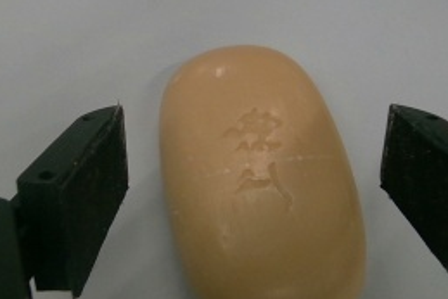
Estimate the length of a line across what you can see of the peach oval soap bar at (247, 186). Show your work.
Actual size ≈ 5.3 cm
Edge pixels: (169, 201), (347, 168)
Size in the image = sqrt((347 - 169)^2 + (201 - 168)^2) = 181 px
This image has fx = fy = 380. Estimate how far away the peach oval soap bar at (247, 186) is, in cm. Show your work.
Depth = focal length * actual size / size in the image = 380 * 5.3 / 181 = 11.1 cm
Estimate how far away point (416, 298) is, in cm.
11.3
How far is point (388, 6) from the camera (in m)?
0.164
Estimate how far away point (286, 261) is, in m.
0.096
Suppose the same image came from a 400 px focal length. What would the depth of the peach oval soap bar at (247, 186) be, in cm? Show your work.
Depth = focal length * actual size / size in the image = 400 * 5.3 / 181 = 11.7 cm
